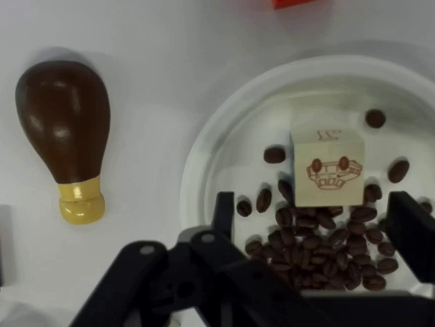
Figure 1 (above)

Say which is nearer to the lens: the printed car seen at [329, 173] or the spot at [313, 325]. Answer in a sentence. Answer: The spot at [313, 325] sits closer.
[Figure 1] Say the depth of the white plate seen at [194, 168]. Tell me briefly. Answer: Close to 18.7 centimeters.
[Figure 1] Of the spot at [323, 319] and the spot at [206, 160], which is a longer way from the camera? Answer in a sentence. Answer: That would be the spot at [206, 160].
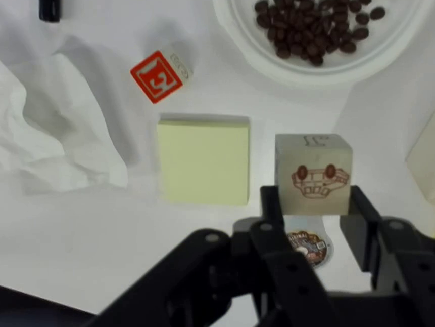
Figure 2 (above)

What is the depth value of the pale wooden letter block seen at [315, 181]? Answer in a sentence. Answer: Its depth is about 15.3 centimeters.
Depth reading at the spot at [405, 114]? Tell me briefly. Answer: About 27.9 centimeters from the camera.
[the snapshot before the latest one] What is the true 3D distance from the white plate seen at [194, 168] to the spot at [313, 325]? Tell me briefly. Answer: Straight line: 12.1 centimeters.
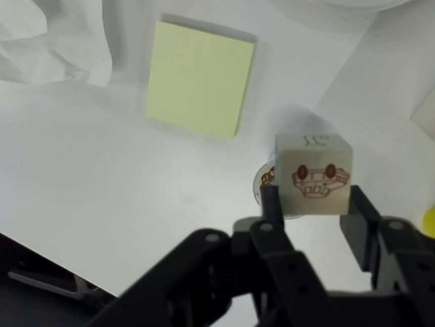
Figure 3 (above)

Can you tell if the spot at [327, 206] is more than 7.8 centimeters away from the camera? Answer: yes
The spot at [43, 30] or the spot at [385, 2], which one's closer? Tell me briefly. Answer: Looks like the spot at [385, 2].
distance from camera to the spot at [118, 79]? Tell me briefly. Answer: 31.7 centimeters or so.
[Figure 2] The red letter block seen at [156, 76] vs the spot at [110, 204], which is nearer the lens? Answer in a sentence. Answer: The red letter block seen at [156, 76] is closer.
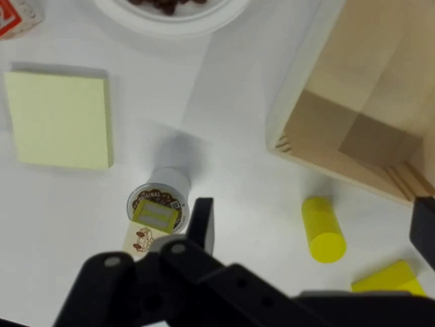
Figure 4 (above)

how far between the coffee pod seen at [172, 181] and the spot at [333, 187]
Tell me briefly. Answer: Best guess: 14.2 centimeters.
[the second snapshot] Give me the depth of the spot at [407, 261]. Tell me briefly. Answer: 9.7 centimeters or so.
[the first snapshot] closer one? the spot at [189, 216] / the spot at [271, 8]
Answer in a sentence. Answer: The spot at [271, 8] is closest.
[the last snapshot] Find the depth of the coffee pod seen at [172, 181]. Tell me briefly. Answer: 30.4 centimeters, roughly.
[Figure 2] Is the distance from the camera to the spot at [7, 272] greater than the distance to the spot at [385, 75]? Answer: yes
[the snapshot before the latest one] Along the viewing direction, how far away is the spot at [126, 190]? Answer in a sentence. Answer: The spot at [126, 190] sits about 35.3 centimeters away.
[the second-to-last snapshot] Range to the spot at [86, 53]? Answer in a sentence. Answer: I'd say 30.6 centimeters.
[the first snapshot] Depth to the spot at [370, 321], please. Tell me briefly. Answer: Roughly 8.5 centimeters.
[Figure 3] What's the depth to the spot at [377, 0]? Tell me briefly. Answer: Depth: 24.3 centimeters.
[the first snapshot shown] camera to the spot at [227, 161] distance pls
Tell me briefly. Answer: Somewhere near 18.9 centimeters.
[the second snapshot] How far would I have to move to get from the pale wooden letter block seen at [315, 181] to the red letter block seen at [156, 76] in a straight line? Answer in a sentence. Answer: My estimate is 16.0 centimeters.
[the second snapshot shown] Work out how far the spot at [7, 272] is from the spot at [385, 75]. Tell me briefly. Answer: Straight line: 45.1 centimeters.
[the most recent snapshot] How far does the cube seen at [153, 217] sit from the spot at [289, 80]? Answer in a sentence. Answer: My estimate is 14.0 centimeters.
